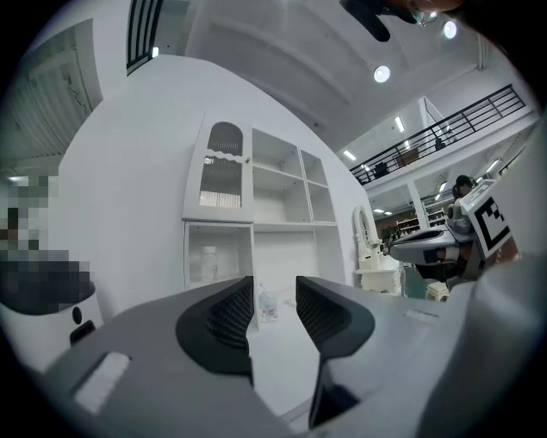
Relative to the camera, the point at (185, 142) sits at a depth of 0.69 m.
Measured from the camera, the farther of the point at (252, 266) and the point at (316, 151) is the point at (316, 151).
The point at (240, 149) lies at a distance from the point at (344, 115) of about 5.21 m.
